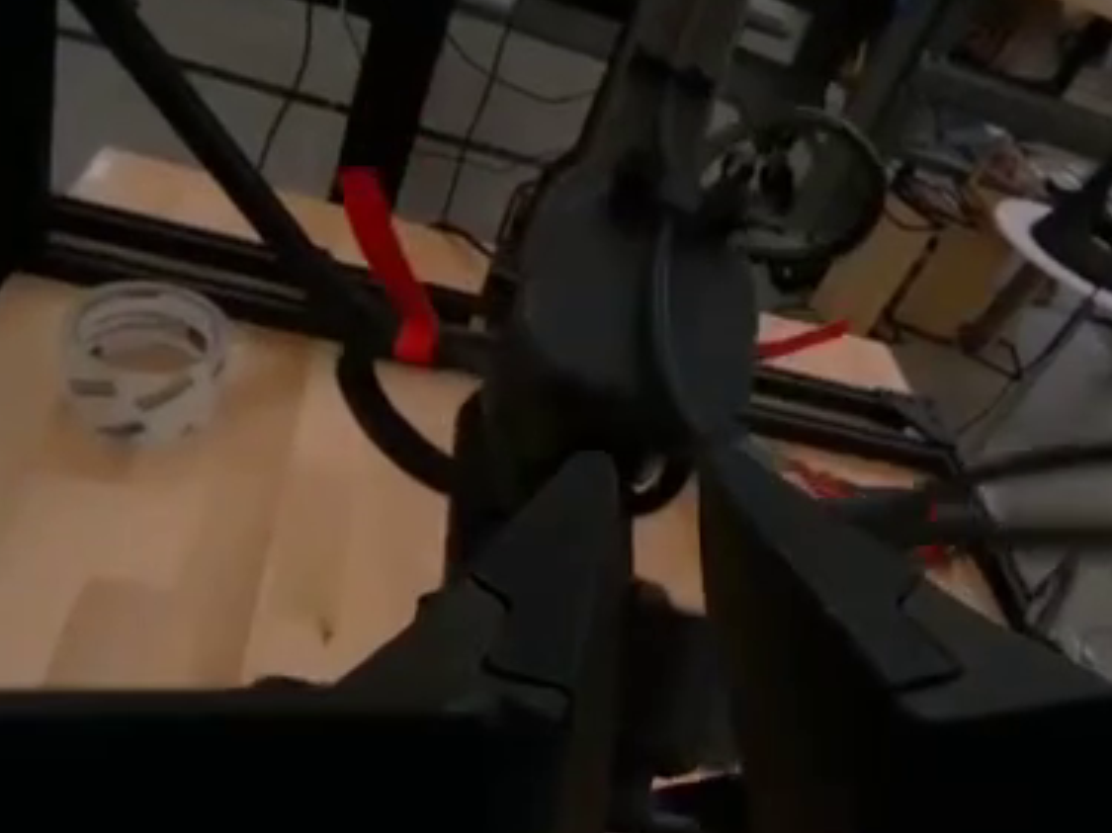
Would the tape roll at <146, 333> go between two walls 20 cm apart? Yep.
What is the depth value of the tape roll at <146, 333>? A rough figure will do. 60 cm.
